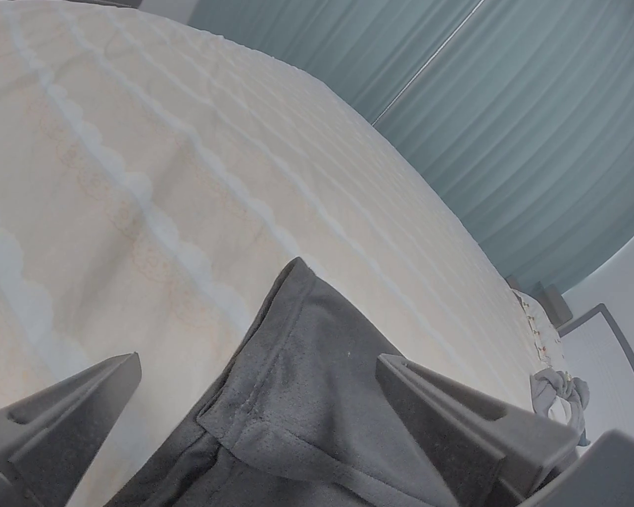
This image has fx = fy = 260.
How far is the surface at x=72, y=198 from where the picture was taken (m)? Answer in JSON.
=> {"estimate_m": 0.088}
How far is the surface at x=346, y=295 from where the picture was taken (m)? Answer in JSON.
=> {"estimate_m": 0.203}
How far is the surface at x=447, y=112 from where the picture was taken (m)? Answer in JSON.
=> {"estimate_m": 1.281}
